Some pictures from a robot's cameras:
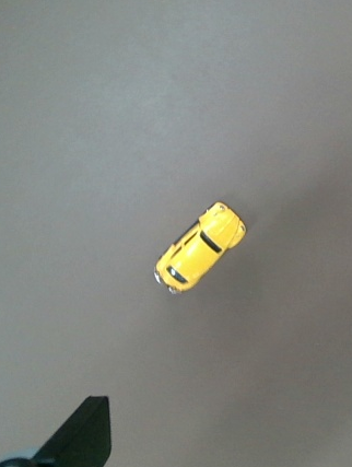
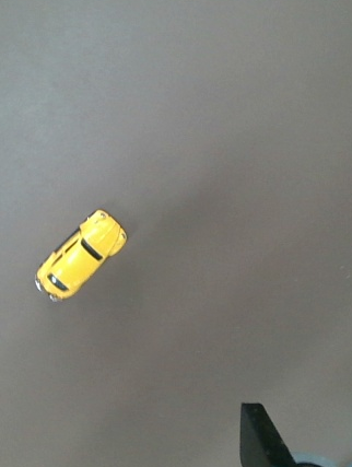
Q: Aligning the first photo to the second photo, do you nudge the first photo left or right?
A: left
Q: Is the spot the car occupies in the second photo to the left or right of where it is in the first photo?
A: left
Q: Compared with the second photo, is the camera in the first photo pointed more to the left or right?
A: left
